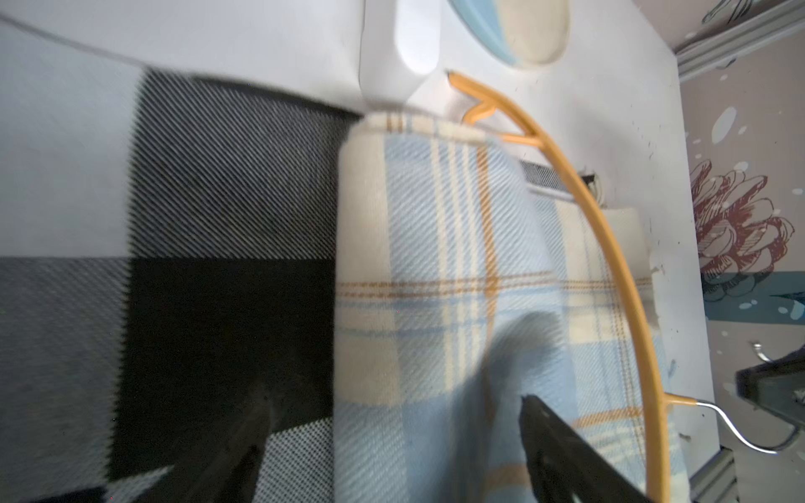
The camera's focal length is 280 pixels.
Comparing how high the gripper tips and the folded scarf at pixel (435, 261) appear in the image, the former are lower.
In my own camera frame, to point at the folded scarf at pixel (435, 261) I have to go up.
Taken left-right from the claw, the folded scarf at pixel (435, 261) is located 16 millimetres right.
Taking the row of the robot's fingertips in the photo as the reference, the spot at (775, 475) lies below it.
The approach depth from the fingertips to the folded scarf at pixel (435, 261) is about 44 millimetres.
